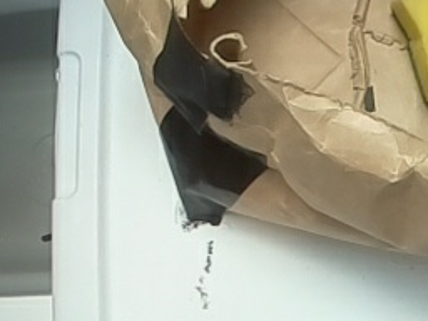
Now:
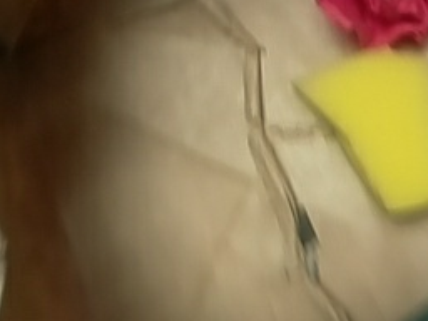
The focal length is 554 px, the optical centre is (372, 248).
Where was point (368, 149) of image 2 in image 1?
out of view
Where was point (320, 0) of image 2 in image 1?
out of view
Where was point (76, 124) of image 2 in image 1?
out of view
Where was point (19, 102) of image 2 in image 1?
out of view
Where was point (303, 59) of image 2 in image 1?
out of view
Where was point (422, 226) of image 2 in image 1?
out of view
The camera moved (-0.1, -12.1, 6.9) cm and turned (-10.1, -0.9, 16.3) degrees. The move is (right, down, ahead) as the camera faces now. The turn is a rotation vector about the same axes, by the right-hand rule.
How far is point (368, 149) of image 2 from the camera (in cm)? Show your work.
Match in image 1: out of view, so can't triangulate
Estimated depth ~ 18.5 cm
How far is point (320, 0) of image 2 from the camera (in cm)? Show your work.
Match in image 1: out of view, so can't triangulate
Estimated depth ~ 17.8 cm
